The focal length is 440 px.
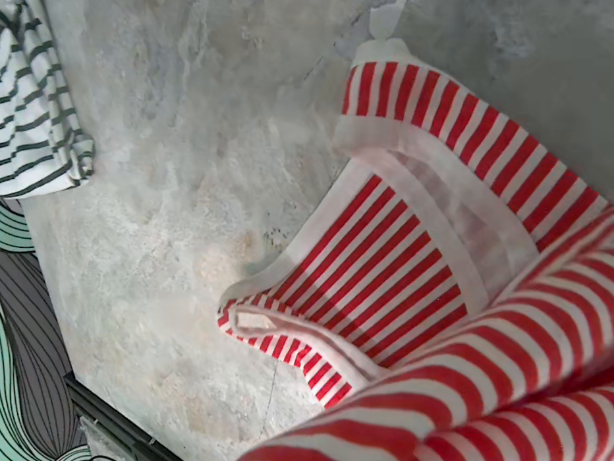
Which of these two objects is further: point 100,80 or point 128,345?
point 128,345

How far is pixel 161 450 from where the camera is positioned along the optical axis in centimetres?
51.1

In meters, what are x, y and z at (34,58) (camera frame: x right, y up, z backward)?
(-0.235, 0.137, -0.389)

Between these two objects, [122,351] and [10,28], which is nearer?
[10,28]

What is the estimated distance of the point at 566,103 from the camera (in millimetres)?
167

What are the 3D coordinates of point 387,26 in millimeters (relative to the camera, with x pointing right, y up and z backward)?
(36, 83, -202)

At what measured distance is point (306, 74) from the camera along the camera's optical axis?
23.6 cm

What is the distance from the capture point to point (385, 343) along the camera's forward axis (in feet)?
0.76

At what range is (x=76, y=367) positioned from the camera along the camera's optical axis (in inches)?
25.05

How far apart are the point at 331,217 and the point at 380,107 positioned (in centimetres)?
6.4

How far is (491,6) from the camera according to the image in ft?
0.57

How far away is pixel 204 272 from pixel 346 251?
5.89 inches

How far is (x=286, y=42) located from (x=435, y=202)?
11.2 cm

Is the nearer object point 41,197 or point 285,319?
point 285,319

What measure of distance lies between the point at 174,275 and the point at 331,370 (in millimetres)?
181

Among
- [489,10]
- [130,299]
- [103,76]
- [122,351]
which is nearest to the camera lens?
[489,10]

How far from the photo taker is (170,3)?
28.7cm

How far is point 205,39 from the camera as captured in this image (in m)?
0.28

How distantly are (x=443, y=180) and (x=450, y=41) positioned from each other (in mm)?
52

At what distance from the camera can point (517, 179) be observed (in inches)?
6.92

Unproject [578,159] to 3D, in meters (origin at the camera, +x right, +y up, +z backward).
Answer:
(0.101, 0.024, -0.168)

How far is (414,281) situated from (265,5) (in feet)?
0.51

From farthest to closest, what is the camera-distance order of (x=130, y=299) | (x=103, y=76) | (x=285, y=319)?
1. (x=130, y=299)
2. (x=103, y=76)
3. (x=285, y=319)
